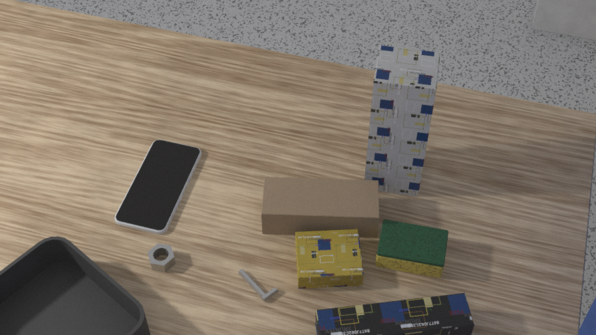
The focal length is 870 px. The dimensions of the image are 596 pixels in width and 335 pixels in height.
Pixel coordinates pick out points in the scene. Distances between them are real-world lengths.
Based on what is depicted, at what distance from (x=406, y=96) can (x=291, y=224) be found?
0.771 feet

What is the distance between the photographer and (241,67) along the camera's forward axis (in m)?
1.396

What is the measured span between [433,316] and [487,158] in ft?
1.015

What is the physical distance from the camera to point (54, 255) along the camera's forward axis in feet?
3.754

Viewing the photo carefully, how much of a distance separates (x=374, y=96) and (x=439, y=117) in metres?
0.264

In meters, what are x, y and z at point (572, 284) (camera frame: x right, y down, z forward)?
(0.359, 0.153, 1.137)

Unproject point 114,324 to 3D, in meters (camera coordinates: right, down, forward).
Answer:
(-0.232, 0.199, 1.096)

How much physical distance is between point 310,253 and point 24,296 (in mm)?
374

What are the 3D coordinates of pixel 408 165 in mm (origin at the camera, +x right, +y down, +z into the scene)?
(150, -3, 1179)

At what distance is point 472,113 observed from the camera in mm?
1331

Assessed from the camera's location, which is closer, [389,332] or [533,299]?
[389,332]

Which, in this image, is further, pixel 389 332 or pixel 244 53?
pixel 244 53

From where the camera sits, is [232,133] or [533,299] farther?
[232,133]

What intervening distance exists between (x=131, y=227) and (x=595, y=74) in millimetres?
1839

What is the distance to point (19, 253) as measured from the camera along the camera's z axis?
116.8 cm

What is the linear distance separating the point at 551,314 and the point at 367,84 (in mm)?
466

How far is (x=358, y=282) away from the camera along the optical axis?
3.700 ft

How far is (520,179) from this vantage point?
1.249 meters

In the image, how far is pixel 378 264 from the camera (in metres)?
1.148

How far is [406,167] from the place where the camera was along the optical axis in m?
1.184

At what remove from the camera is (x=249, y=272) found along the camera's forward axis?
114.9 cm

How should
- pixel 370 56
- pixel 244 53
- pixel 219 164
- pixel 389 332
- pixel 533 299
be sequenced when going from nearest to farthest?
pixel 389 332 → pixel 533 299 → pixel 219 164 → pixel 244 53 → pixel 370 56

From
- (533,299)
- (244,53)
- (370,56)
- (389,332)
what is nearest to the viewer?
(389,332)
